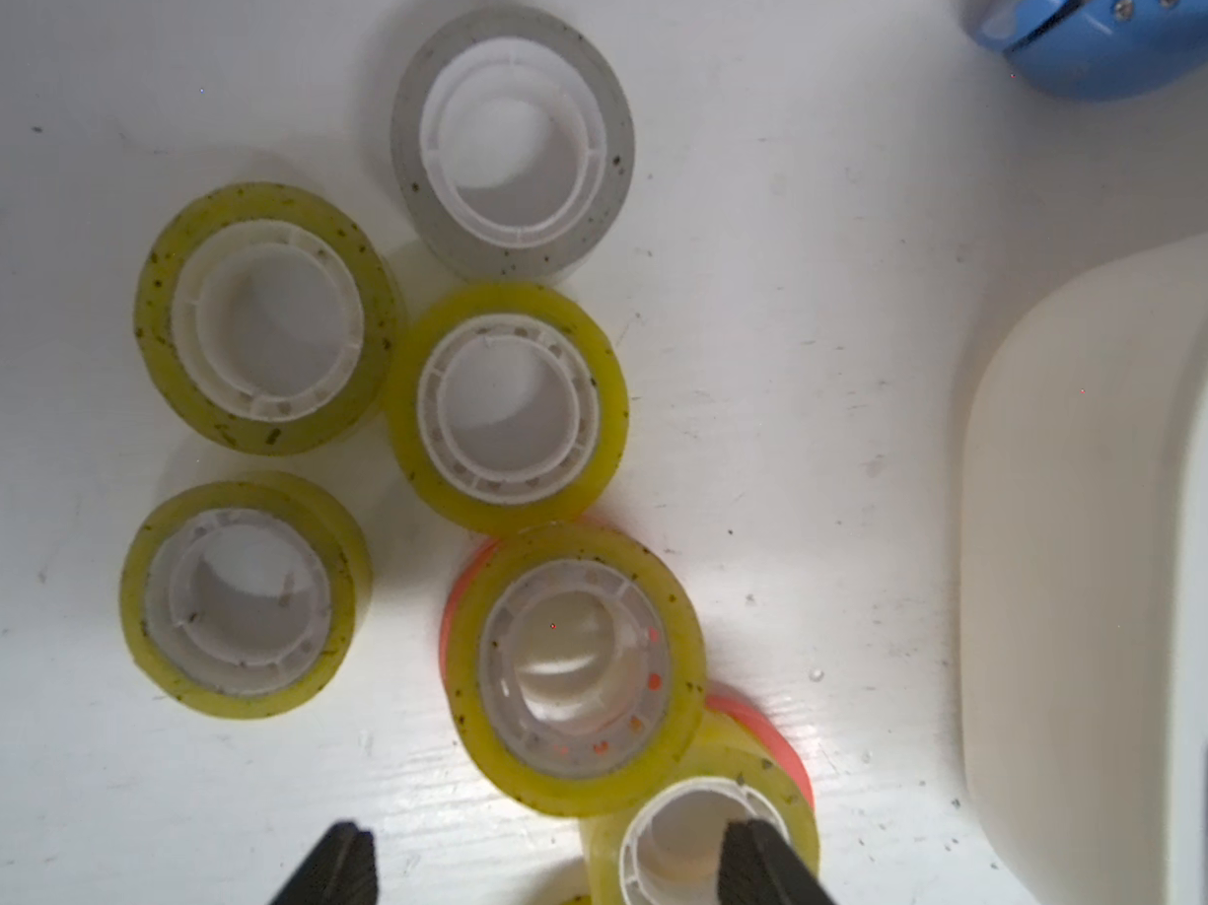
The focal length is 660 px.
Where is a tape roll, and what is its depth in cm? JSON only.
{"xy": [271, 313], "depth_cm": 14.1}
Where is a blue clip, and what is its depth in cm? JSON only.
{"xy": [1100, 22], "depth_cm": 13.0}
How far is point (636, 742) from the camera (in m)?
0.12
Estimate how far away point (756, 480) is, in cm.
15.5
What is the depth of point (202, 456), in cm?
14.4
